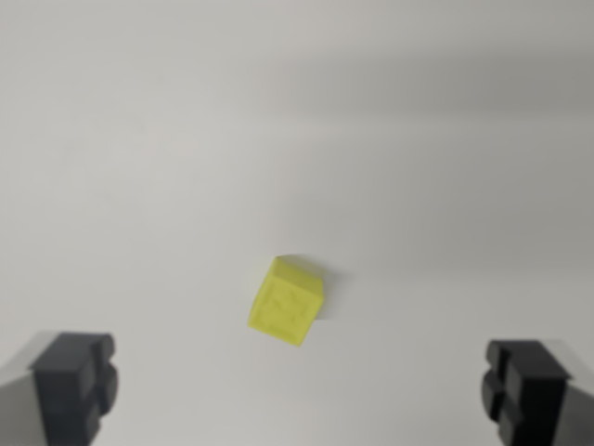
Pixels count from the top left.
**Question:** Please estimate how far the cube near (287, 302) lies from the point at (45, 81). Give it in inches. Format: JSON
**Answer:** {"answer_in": 11.7}

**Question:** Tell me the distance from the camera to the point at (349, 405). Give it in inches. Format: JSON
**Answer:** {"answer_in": 20.1}

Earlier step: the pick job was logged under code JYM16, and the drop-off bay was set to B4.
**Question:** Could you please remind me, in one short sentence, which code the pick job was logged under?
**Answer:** The pick job was logged under code JYM16.

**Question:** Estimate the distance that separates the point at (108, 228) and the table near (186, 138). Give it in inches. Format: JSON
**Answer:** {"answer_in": 4.7}

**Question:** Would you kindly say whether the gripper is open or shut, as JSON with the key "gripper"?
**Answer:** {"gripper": "open"}

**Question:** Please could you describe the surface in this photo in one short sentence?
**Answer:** It is a plain, pale grey surface with some soft shadows across it.

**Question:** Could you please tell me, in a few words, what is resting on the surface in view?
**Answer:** A yellow block

